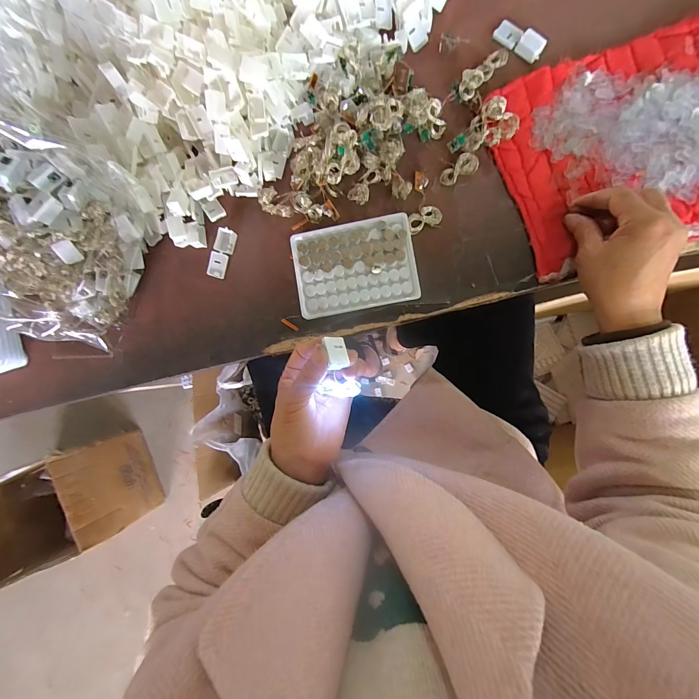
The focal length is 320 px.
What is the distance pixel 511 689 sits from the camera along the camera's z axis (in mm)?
132

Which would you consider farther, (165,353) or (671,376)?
(165,353)

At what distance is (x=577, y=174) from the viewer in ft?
1.106

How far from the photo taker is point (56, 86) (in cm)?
37.3

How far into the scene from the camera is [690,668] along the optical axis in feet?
0.446

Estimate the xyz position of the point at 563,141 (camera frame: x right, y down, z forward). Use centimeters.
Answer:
(22.5, -21.9, 33.8)

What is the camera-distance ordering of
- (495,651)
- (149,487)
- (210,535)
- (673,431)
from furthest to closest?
(149,487) > (210,535) > (673,431) > (495,651)

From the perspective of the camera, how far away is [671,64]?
32.9 cm

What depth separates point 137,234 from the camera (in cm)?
34.6

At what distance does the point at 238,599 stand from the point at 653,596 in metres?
0.235

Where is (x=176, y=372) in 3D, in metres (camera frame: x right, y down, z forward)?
(-0.205, 0.027, 0.380)

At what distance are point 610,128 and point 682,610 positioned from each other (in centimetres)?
41.0

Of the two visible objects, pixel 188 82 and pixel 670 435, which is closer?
pixel 670 435

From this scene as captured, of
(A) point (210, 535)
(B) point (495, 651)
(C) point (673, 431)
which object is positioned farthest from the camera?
(A) point (210, 535)

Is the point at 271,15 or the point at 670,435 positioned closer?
the point at 670,435

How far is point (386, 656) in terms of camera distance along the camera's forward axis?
0.590 ft

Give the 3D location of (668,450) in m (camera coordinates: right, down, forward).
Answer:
(0.266, 0.084, 0.268)

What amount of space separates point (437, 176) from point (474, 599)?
1.222 ft

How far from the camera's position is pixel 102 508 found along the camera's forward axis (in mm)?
908

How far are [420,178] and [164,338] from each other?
0.343m

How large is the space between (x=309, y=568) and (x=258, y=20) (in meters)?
0.500

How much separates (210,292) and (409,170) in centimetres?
26.5

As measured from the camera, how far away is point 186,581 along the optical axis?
30.9cm
